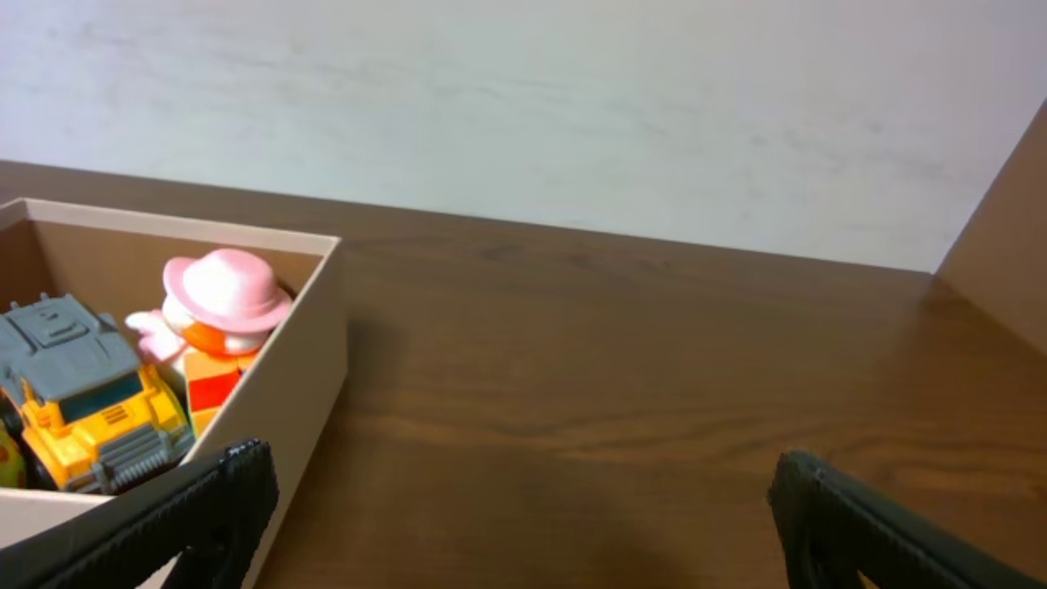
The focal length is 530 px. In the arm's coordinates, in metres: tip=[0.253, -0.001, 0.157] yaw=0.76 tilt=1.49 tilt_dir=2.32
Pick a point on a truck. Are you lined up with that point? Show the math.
Truck: pixel (92, 408)
Spot straight below the gripper: below the picture
Offset right in the picture: about -0.185 m
Offset up in the picture: about 0.114 m
Picture right, in the arm's axes = (cos(yaw), sin(yaw)) = (cos(0.76), sin(0.76)) = (0.725, 0.689)
Picture up, in the arm's axes = (-sin(yaw), cos(yaw)) = (-0.689, 0.725)
Move = offset right * picture right + offset up * picture up = -0.185 * (0.725, 0.689) + 0.114 * (-0.689, 0.725) = (-0.213, -0.045) m
Target = tip + move = (0.253, -0.001) + (-0.213, -0.045) = (0.040, -0.046) m
Distance to move = sqrt((-0.213)^2 + (-0.045)^2) = 0.218 m
Lined up (within 0.02 m)? 0.218 >= 0.02, so no
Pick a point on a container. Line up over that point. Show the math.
Container: pixel (293, 354)
Spot straight below the gripper: below the picture
Offset right in the picture: about -0.101 m
Offset up in the picture: about 0.137 m
Picture right, in the arm's axes = (cos(yaw), sin(yaw)) = (cos(0.76), sin(0.76)) = (0.725, 0.689)
Picture up, in the arm's axes = (-sin(yaw), cos(yaw)) = (-0.689, 0.725)
Move = offset right * picture right + offset up * picture up = -0.101 * (0.725, 0.689) + 0.137 * (-0.689, 0.725) = (-0.168, 0.030) m
Target = tip + move = (0.253, -0.001) + (-0.168, 0.030) = (0.085, 0.029) m
Distance to move = sqrt((-0.168)^2 + 0.030^2) = 0.171 m
Already lined up (within 0.02 m)? 0.171 >= 0.02, so no
